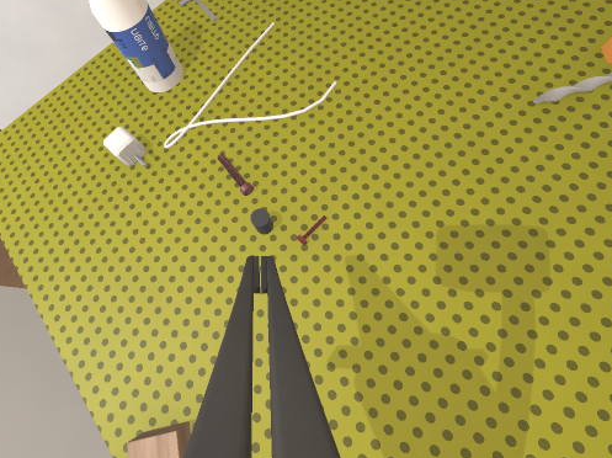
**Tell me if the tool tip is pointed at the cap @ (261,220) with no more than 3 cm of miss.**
No

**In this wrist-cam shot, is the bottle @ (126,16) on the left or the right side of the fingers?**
Left

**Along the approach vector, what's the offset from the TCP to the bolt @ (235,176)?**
15.8 cm

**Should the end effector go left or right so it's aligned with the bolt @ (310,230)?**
Right

